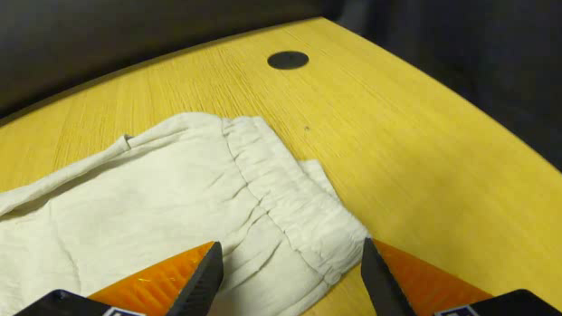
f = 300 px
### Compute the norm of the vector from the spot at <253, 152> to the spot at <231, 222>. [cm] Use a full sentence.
The spot at <253, 152> and the spot at <231, 222> are 6.7 cm apart.

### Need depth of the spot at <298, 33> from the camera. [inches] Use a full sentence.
From the lens, the spot at <298, 33> is about 18.0 in away.

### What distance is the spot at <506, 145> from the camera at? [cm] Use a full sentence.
From the lens, the spot at <506, 145> is about 22.8 cm away.

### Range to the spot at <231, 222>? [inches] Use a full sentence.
The z-distance from the camera to the spot at <231, 222> is 7.5 in.

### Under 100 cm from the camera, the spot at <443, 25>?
Yes

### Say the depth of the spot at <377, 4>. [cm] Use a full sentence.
From the lens, the spot at <377, 4> is about 58.5 cm away.

